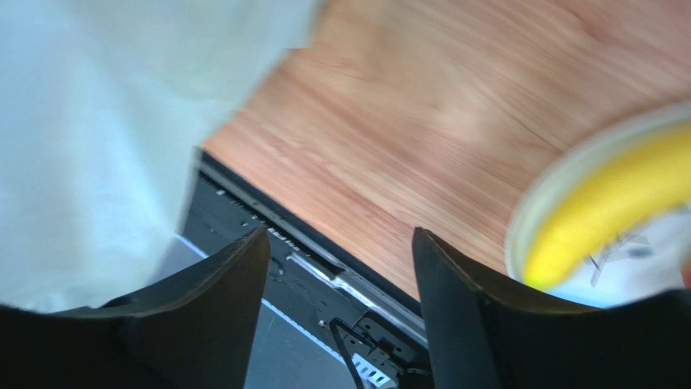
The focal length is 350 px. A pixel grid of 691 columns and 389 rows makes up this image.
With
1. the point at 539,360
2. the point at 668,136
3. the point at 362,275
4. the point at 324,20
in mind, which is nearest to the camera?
the point at 539,360

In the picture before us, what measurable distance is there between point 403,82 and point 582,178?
12.4 centimetres

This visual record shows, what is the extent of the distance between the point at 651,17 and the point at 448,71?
10.0cm

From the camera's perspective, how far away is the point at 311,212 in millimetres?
344

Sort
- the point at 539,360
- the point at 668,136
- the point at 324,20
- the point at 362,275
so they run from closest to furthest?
1. the point at 539,360
2. the point at 668,136
3. the point at 324,20
4. the point at 362,275

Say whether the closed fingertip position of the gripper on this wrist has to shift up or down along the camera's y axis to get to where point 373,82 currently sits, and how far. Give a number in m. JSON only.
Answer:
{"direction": "up", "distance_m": 0.097}

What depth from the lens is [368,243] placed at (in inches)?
12.95

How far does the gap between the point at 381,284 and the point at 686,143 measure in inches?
10.33

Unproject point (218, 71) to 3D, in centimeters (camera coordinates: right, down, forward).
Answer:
(-10.8, -10.8, 30.6)

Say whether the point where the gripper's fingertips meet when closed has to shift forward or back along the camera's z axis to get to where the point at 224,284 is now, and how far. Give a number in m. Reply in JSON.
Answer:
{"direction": "back", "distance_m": 0.056}

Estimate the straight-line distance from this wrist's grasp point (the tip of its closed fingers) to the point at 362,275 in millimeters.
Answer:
230

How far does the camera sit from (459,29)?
8.34 inches

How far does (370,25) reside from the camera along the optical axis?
0.234m

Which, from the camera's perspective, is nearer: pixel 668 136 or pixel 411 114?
pixel 668 136

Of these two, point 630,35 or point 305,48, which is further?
point 305,48

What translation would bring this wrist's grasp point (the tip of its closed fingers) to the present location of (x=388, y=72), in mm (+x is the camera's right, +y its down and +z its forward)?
(34, -102, 94)

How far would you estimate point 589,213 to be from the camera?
0.599ft

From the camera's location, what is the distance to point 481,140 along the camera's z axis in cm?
23.7

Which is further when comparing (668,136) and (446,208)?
(446,208)

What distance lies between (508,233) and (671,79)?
129 millimetres

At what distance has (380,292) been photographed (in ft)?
1.205

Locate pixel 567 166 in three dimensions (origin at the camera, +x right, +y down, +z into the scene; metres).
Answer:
(0.143, -0.017, 0.218)

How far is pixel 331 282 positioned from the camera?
378 mm

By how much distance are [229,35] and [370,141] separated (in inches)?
5.65

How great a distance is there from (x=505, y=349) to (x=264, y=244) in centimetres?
10.0

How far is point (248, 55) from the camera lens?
28.8 centimetres

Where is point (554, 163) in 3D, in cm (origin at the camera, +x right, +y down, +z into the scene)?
(13.8, -1.9, 22.4)
